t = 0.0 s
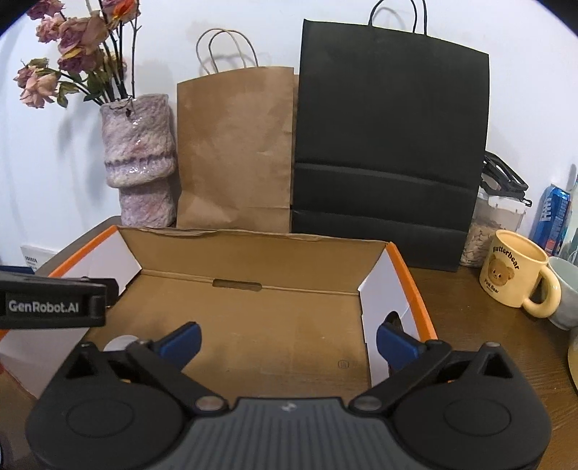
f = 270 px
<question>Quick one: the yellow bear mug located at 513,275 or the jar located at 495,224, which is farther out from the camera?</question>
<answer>the jar</answer>
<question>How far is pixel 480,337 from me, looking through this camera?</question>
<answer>23.4 cm.</answer>
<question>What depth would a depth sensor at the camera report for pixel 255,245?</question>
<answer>Roughly 28.0 cm.</answer>
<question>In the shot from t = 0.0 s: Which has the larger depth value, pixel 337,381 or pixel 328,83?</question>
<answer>That would be pixel 328,83.</answer>
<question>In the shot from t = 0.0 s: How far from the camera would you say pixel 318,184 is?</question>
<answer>Its depth is about 33.1 cm.</answer>
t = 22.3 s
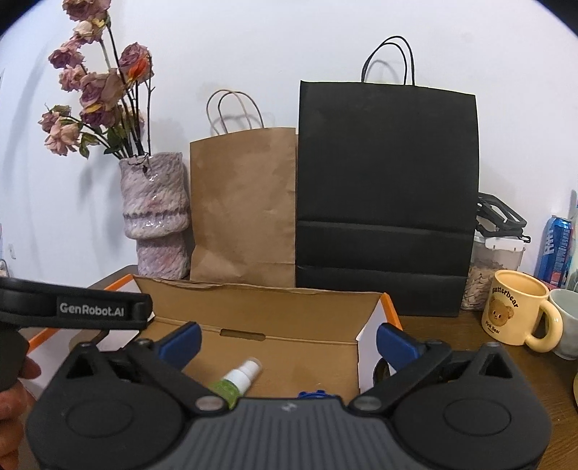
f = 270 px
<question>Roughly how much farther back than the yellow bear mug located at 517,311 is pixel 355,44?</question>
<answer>Pixel 355,44 is farther by 9.9 cm.</answer>
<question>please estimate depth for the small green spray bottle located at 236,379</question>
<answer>It's about 23.1 cm away.</answer>
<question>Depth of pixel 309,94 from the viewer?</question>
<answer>Somewhere near 31.1 cm.</answer>
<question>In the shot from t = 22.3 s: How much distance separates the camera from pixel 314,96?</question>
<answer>It's roughly 31.0 cm from the lens.</answer>
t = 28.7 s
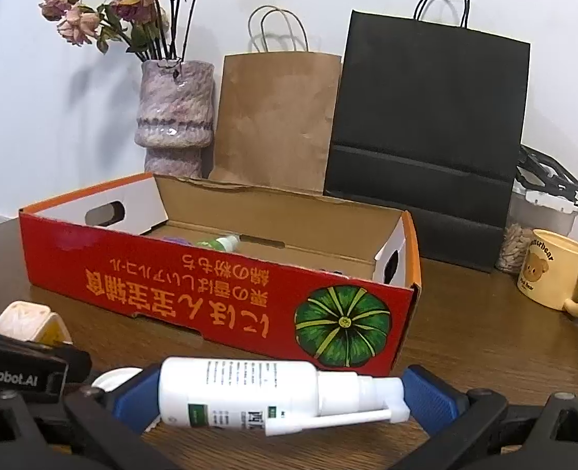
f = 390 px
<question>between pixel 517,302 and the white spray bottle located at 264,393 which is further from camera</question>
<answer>Pixel 517,302 is the farther one.</answer>
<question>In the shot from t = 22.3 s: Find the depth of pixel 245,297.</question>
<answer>30.4 cm.</answer>
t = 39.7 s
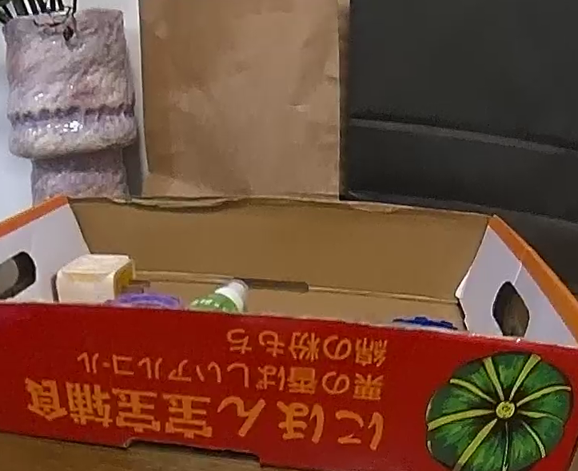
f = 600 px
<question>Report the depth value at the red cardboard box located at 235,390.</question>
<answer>22.2 cm or so.</answer>
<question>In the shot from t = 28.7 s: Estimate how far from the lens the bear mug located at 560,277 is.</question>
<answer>It's 37.2 cm away.</answer>
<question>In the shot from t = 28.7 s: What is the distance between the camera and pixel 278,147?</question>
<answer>Looks like 57.9 cm.</answer>
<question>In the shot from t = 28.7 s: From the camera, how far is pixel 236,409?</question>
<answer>The camera is 11.7 cm from pixel 236,409.</answer>
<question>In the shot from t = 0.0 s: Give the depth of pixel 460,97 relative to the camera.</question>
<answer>Pixel 460,97 sits about 23.6 cm away.</answer>
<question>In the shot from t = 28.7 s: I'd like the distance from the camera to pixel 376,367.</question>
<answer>Depth: 23.0 cm.</answer>
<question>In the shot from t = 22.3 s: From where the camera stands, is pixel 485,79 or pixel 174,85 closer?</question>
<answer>Pixel 485,79 is nearer the lens.</answer>
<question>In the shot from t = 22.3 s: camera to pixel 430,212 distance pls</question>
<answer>I'd say 31.6 cm.</answer>
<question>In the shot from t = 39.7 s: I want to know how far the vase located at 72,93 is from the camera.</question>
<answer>53.3 cm, roughly.</answer>
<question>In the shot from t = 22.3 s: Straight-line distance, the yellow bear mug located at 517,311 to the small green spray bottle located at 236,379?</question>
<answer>About 34.2 cm, straight-line.</answer>
